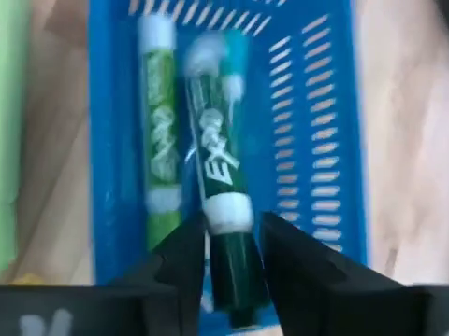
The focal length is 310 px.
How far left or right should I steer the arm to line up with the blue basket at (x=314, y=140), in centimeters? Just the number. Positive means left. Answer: -4.6
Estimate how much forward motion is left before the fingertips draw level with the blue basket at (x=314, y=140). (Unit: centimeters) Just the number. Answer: 5.5
